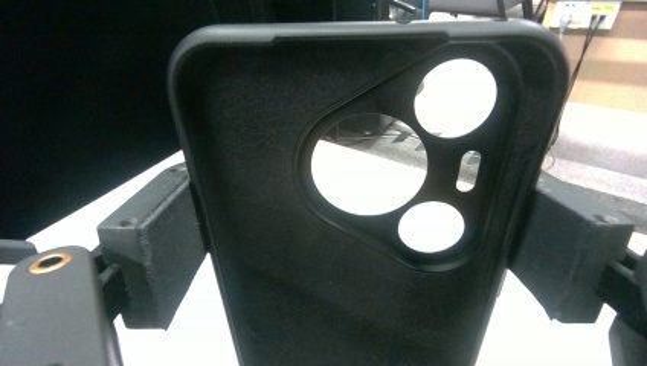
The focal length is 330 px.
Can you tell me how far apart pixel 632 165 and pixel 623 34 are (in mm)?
654

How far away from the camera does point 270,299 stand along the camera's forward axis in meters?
0.094

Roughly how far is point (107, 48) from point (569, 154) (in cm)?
186.3

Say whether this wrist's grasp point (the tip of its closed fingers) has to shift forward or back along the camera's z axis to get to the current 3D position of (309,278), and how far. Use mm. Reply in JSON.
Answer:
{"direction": "back", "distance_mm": 22}

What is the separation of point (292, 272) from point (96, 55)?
115.5cm

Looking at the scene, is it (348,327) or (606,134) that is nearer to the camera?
(348,327)

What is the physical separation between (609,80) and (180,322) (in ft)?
4.691

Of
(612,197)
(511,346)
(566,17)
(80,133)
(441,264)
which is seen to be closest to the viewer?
(441,264)

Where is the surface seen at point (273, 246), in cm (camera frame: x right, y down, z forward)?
(-1.3, 1.7, 8.7)

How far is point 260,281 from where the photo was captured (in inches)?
3.60

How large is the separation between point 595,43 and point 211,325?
1387 millimetres

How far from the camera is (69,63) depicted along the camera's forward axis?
900 mm

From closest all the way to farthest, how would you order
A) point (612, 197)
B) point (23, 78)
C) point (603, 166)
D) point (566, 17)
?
point (23, 78) → point (566, 17) → point (612, 197) → point (603, 166)

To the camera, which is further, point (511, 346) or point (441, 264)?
point (511, 346)

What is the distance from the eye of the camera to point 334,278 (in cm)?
9.0

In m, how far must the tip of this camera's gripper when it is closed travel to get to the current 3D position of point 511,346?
0.269

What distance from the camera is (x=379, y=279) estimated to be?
89 millimetres

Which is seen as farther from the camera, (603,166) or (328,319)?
(603,166)

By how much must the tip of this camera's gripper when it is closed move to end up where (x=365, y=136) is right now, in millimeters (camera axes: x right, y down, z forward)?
(206, -241, 1573)

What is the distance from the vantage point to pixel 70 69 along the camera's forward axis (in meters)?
0.908

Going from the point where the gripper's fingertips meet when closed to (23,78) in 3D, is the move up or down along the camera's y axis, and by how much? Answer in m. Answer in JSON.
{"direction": "up", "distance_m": 0.266}

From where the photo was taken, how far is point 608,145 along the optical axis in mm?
1517

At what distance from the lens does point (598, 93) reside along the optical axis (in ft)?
3.745

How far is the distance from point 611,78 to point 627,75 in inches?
1.58

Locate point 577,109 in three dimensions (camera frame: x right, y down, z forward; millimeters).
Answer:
(932, -270, 1205)

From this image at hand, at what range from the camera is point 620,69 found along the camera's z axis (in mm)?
1073

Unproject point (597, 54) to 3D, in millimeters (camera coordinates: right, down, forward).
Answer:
(906, -425, 1088)
